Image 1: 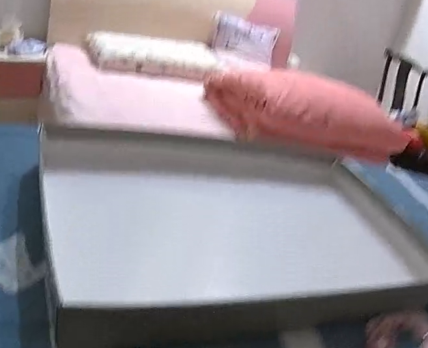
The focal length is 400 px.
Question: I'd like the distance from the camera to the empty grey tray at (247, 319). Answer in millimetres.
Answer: ~194 mm.

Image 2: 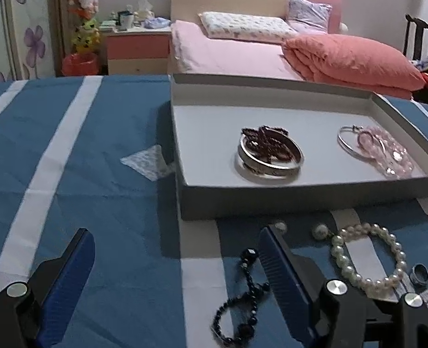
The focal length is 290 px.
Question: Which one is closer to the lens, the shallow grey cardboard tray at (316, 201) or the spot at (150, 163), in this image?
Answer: The shallow grey cardboard tray at (316, 201).

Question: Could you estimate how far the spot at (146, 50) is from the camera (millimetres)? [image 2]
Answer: ~1767 mm.

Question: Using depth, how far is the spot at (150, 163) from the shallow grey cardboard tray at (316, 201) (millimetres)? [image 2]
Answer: ~146 mm.

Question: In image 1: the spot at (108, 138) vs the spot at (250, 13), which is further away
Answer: The spot at (250, 13).

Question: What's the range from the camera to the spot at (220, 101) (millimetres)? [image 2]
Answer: ~352 mm.

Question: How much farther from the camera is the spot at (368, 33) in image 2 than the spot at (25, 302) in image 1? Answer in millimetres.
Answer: 2112 mm.

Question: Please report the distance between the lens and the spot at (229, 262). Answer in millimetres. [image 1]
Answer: ~267 mm.

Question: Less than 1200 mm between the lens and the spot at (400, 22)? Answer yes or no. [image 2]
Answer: No.

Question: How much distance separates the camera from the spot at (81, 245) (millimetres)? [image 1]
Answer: ~237 mm.

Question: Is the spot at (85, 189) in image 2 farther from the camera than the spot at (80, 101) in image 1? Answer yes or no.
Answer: No.

